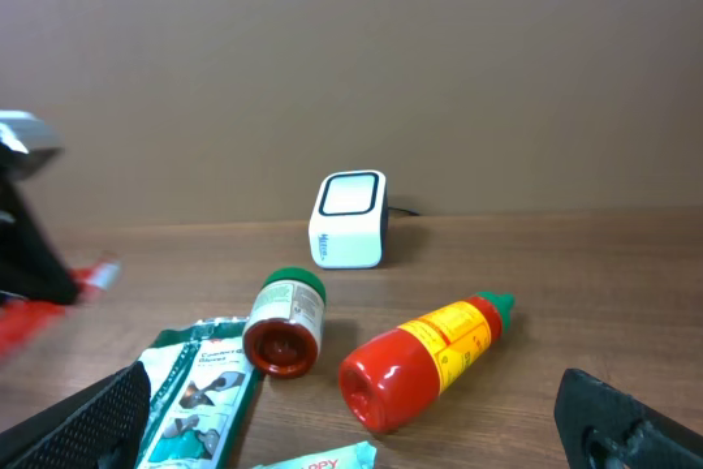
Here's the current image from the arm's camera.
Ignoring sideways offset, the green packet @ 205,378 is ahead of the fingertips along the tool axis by 201 mm.
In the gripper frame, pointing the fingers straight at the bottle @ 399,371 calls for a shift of 29 mm right and 126 mm down.
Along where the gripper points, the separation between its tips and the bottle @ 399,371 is 142 mm.
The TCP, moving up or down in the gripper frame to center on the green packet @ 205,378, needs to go 189 mm down.
